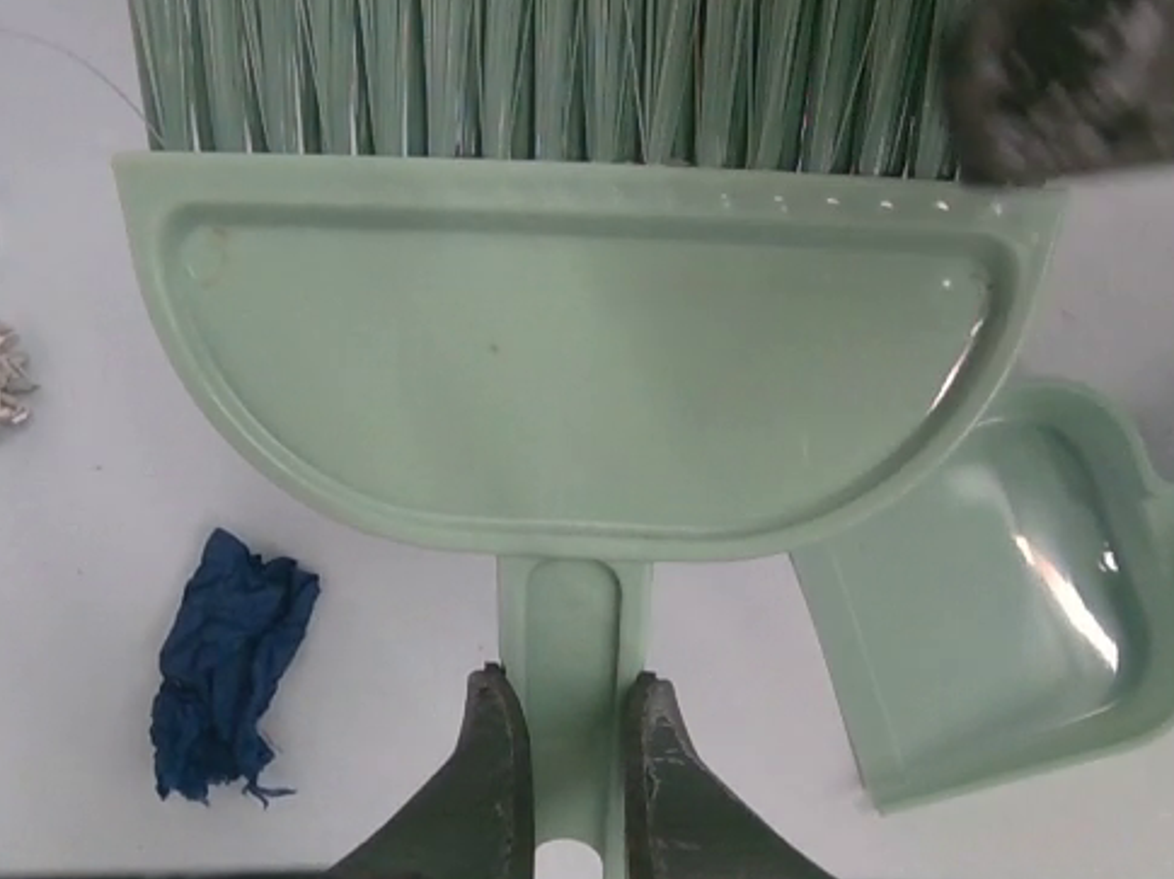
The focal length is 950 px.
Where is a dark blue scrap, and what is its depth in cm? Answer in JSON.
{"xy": [243, 616], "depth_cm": 40.1}
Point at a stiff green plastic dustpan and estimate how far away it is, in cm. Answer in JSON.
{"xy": [1008, 616], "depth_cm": 36.1}
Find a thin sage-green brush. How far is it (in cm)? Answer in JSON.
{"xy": [770, 76], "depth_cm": 10.0}
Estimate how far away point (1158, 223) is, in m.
0.364
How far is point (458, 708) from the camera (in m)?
0.394
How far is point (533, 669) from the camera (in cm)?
14.3
